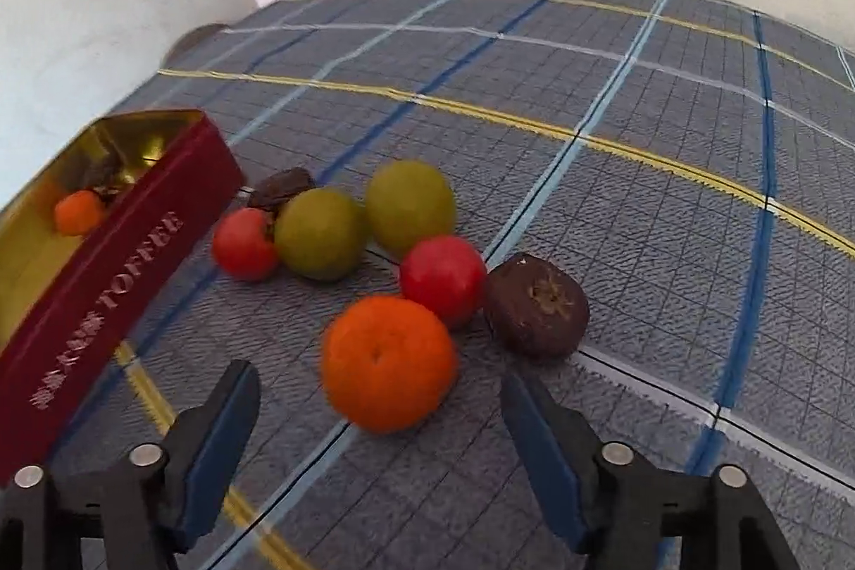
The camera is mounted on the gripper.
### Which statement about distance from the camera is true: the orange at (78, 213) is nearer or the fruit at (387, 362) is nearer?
the fruit is nearer

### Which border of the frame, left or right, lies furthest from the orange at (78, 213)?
right

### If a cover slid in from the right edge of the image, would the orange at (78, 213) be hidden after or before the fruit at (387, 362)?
after

